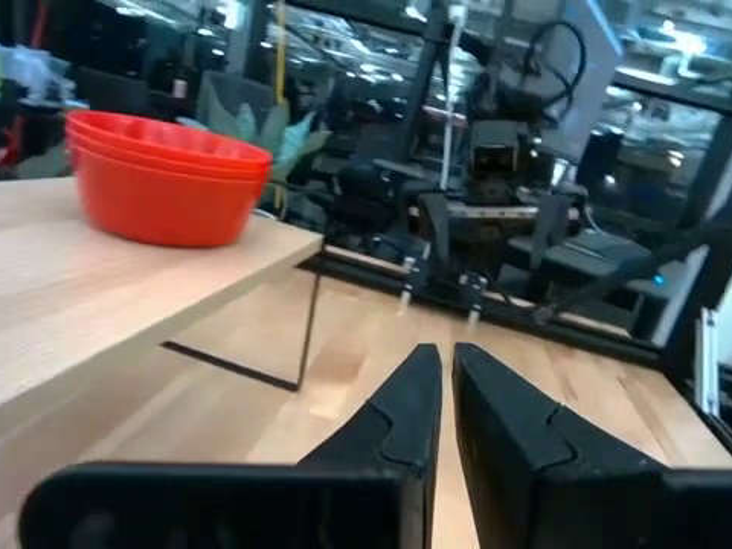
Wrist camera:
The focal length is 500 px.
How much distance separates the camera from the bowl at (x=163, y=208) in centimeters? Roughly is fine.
28

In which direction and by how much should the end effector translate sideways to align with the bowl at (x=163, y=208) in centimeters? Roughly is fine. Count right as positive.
-14

